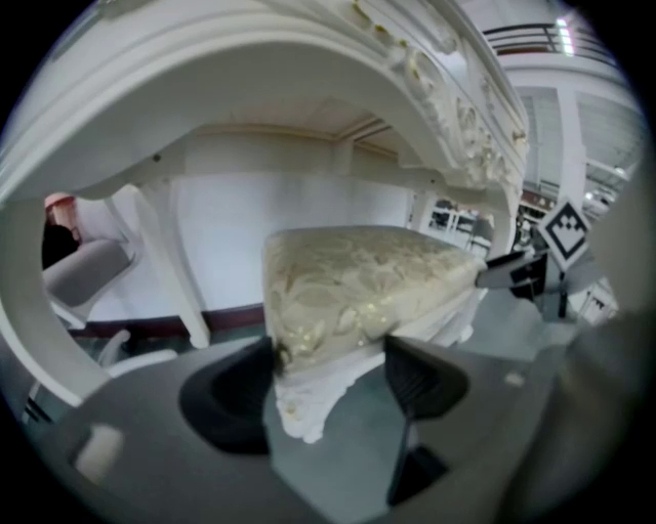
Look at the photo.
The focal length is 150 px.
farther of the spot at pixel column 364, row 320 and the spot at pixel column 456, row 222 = spot at pixel column 456, row 222
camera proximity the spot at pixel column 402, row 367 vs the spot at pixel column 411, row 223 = spot at pixel column 402, row 367
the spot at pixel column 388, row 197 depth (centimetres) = 55.0
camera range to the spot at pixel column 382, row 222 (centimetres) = 60.2
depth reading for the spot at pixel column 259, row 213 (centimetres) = 40.8
